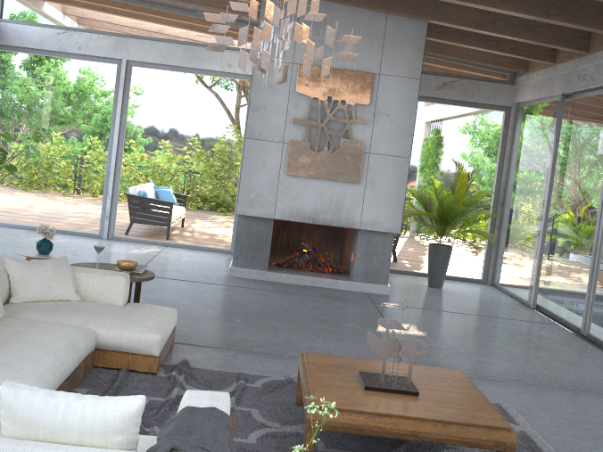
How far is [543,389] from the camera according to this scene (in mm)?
6247

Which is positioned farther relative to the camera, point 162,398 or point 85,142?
point 85,142

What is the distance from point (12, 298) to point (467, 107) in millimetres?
8107

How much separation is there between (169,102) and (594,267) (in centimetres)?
636

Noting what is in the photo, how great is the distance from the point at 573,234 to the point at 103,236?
6.58 meters

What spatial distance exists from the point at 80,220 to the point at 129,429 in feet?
31.2

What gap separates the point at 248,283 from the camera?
30.7 ft

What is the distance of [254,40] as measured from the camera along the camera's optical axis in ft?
13.4

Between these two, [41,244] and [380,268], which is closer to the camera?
[41,244]

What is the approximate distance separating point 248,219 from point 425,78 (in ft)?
12.3

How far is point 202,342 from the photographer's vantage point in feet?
20.7

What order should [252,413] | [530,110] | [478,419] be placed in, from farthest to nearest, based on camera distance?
1. [530,110]
2. [252,413]
3. [478,419]

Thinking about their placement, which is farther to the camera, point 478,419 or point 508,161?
point 508,161

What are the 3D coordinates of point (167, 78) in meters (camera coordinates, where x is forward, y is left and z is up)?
(11.62, 1.99, 2.20)

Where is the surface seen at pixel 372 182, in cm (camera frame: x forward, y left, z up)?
(972, -87, 54)

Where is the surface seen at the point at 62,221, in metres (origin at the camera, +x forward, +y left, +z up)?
(11.76, 3.58, 0.07)

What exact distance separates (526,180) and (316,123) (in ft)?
10.8

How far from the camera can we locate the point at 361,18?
9537 millimetres

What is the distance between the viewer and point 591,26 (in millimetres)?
7862

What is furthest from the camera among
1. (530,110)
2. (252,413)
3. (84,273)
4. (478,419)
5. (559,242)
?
(530,110)

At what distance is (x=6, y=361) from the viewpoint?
411 centimetres

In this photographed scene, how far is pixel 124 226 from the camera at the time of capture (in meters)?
11.8

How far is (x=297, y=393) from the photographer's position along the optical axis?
500cm
